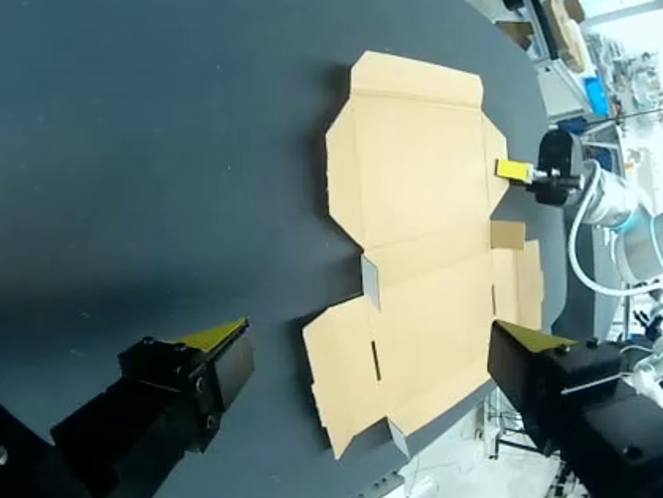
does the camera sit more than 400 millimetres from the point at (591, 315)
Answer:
Yes
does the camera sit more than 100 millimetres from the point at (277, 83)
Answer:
Yes
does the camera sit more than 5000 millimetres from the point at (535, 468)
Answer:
No
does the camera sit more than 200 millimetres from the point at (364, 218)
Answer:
Yes
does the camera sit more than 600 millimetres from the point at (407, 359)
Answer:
No
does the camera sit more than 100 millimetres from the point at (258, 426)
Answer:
Yes
